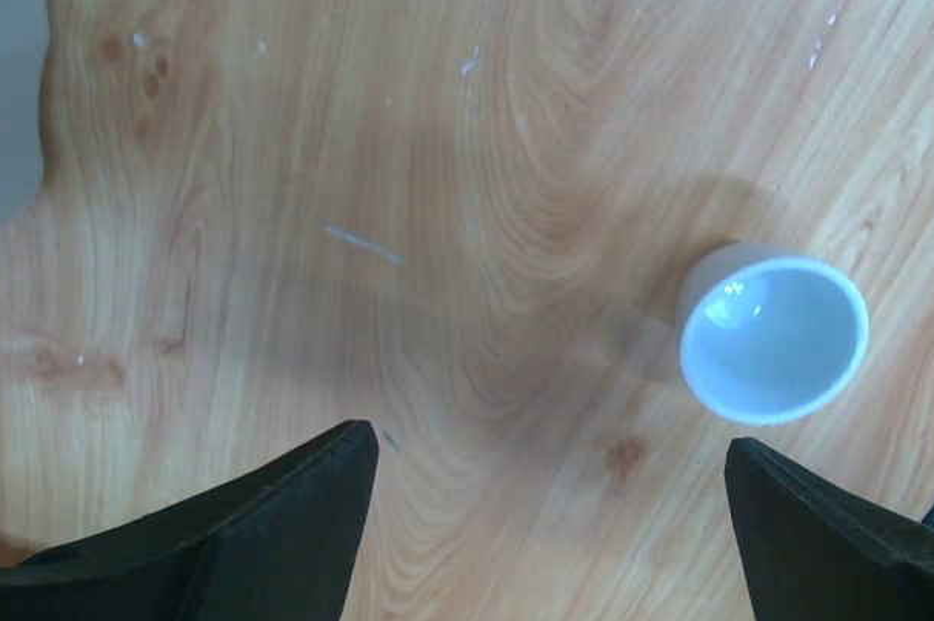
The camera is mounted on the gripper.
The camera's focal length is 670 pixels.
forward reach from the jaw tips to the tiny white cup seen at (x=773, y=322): 3.8 cm
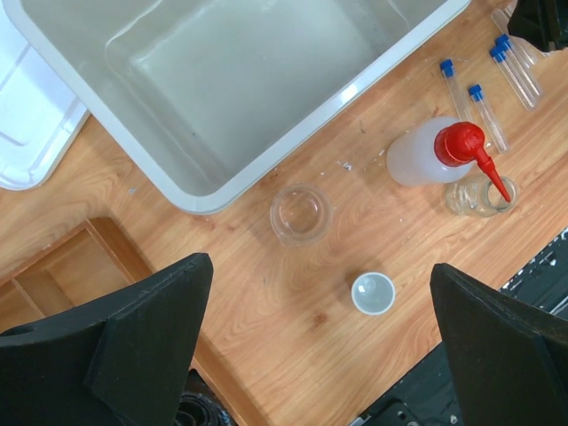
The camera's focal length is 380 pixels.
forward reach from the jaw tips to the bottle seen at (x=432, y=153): 16.5 cm
